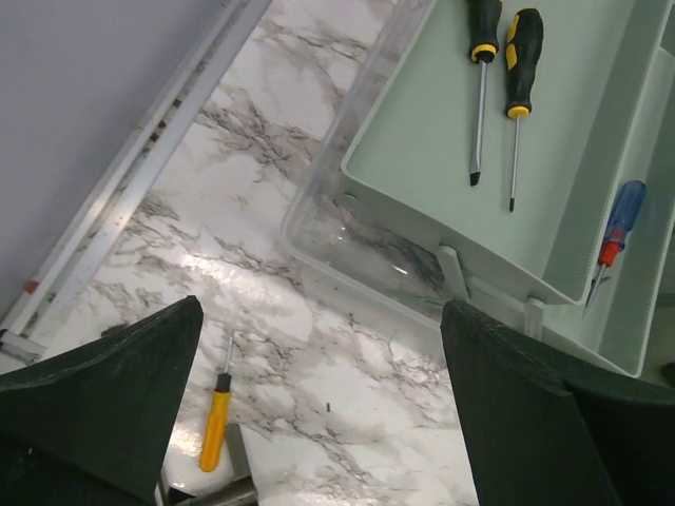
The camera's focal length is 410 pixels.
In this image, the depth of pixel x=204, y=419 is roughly 39.6 centimetres.
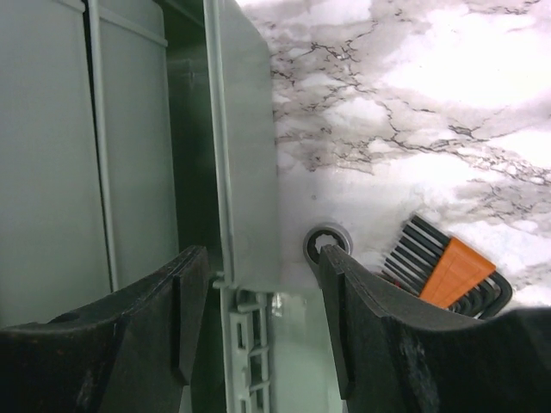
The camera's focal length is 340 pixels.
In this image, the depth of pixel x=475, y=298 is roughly 21.7 centimetres.
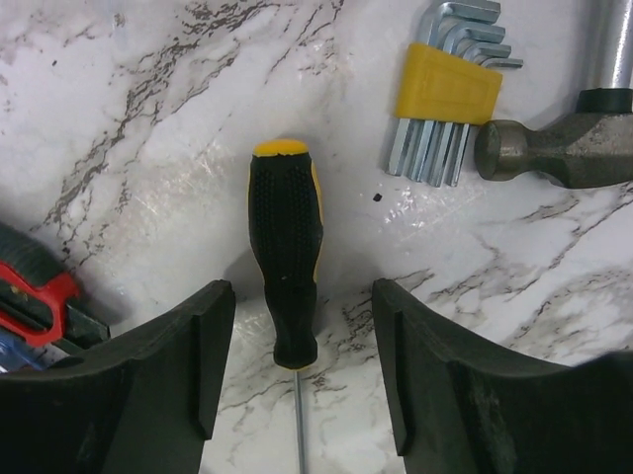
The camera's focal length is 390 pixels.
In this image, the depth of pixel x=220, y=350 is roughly 12.6 centimetres.
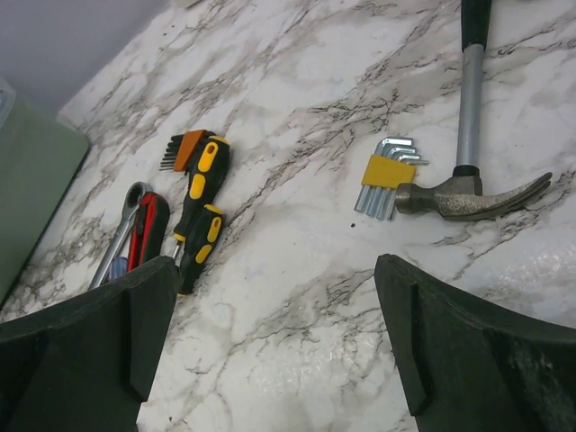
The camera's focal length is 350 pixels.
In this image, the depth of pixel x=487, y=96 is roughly 22.8 centimetres.
